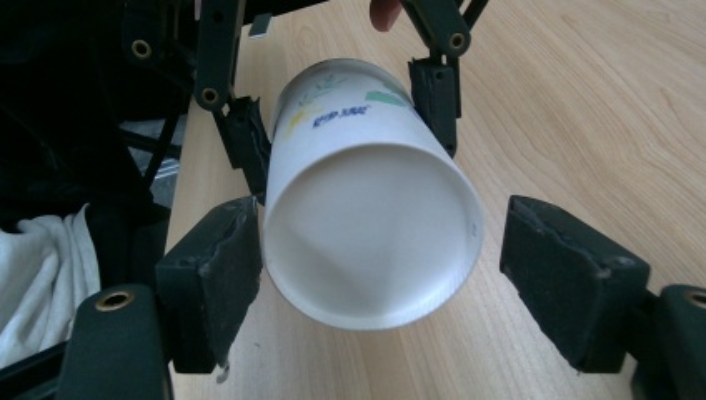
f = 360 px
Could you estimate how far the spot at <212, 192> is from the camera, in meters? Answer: About 0.264 meters
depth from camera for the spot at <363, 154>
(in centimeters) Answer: About 7.1 centimeters
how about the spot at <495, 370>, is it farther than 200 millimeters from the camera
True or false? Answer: False
